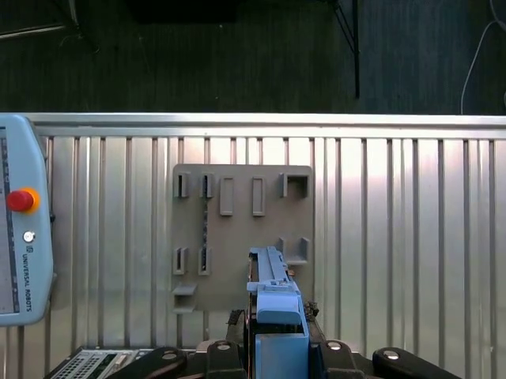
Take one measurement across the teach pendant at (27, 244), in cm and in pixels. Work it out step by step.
Physical span ~ 28.5 cm
Edge pixels: (27, 118), (27, 324)
Apparent span = 324 - 118 = 206 px
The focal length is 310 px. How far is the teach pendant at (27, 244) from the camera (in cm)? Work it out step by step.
Depth = focal length * physical span / apparent span = 310 * 28.5 / 206 = 42.9 cm
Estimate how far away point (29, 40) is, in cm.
129.9
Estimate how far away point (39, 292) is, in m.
0.426
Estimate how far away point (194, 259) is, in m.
0.460
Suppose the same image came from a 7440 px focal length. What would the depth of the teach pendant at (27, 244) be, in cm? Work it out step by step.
Depth = focal length * physical span / apparent span = 7440 * 28.5 / 206 = 1029.3 cm
